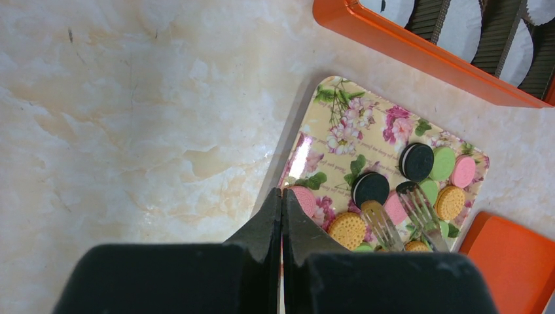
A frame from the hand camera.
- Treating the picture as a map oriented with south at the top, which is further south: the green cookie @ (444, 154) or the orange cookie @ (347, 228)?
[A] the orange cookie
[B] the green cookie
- B
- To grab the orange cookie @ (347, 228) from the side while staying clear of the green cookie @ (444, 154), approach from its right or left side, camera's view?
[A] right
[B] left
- B
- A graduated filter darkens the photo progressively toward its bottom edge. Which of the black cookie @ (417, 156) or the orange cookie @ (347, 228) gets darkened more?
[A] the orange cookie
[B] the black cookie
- A
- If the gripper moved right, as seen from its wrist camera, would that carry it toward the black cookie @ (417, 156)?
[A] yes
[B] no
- A
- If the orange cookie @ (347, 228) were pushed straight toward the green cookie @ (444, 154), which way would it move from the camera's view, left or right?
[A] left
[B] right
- B
